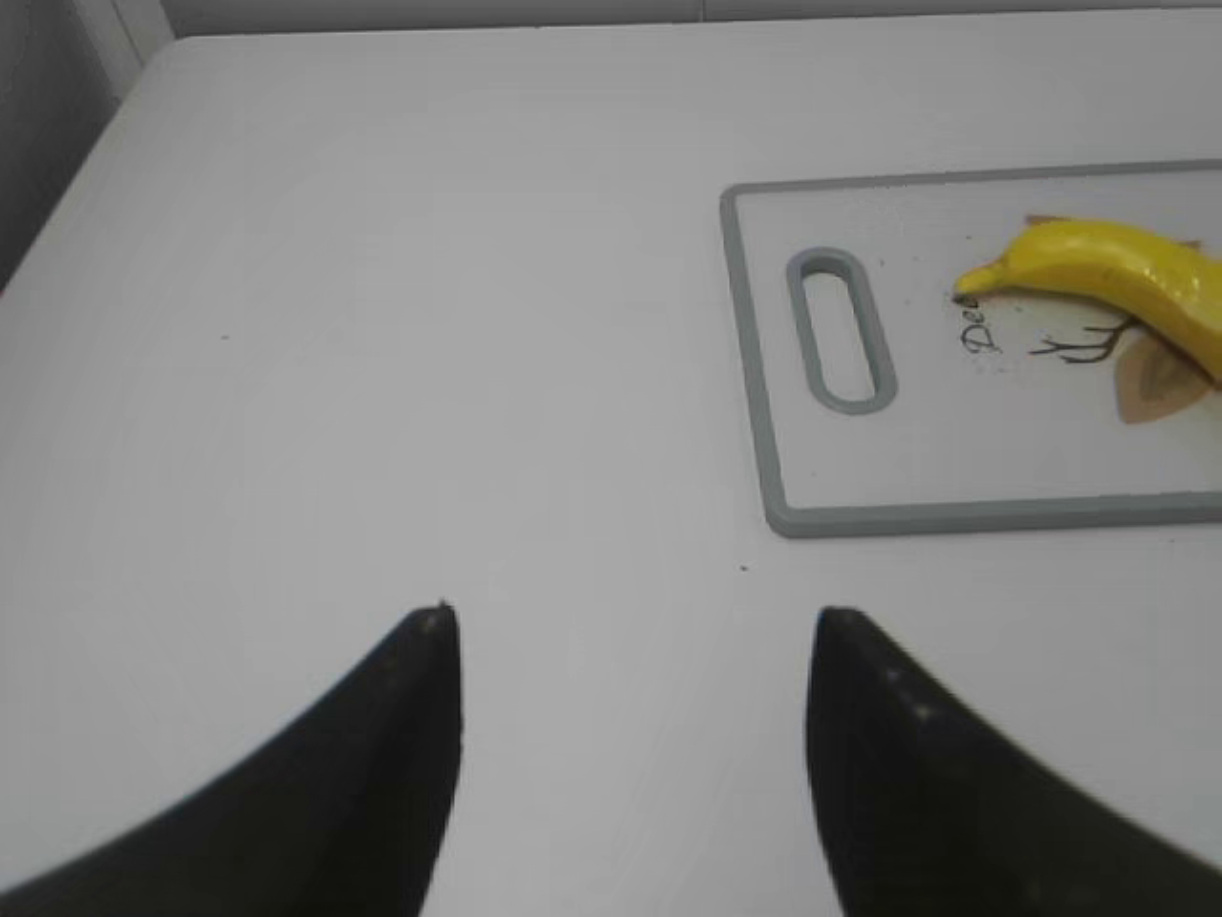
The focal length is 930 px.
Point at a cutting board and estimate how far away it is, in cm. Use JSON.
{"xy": [913, 411], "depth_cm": 41.9}
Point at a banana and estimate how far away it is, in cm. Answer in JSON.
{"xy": [1148, 276], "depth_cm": 42.8}
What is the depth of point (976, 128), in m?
0.556
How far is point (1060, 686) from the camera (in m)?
0.345
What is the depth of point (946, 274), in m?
0.474
